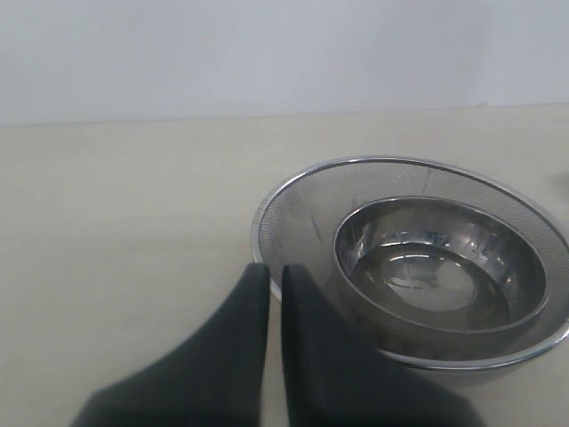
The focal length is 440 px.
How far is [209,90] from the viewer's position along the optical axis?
2.178ft

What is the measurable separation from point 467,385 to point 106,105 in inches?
23.66

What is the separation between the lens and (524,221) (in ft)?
1.096

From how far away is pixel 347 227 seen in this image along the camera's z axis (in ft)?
1.104

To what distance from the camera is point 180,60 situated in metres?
0.635

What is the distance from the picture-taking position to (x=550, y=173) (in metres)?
0.530

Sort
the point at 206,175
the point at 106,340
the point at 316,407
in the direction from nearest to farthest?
1. the point at 316,407
2. the point at 106,340
3. the point at 206,175

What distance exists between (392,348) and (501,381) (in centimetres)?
8.9

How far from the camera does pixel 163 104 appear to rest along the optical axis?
26.48 inches

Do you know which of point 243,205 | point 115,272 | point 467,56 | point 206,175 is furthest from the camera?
point 467,56

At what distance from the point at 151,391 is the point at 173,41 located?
62.6cm

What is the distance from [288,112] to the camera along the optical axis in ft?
2.276

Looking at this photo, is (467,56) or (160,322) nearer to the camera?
(160,322)

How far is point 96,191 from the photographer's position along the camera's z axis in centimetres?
51.3

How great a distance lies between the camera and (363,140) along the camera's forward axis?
615 mm

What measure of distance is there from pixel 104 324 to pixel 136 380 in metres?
0.316

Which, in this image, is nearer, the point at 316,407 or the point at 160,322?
the point at 316,407

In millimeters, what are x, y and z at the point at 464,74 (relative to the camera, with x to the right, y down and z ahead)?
(278, -183, 676)

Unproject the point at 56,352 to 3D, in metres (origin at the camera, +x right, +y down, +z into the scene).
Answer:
(-0.165, 0.116, 0.323)

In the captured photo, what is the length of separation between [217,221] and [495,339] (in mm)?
286

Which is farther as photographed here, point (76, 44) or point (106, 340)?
point (76, 44)

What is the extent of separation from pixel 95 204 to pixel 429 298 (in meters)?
0.365

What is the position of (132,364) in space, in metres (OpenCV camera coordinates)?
(-0.106, 0.121, 0.313)
